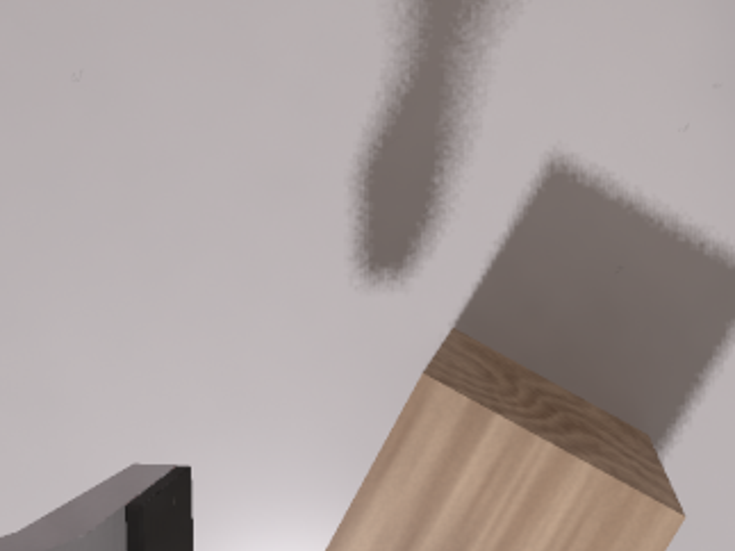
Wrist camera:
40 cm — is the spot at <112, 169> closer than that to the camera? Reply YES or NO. YES
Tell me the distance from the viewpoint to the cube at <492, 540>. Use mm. About 143 mm
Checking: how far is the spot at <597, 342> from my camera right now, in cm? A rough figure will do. About 19 cm
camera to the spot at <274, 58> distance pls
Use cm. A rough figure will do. About 19 cm
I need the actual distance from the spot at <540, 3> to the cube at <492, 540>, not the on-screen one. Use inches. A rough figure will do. About 4 in
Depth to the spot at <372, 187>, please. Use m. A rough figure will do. About 0.19 m
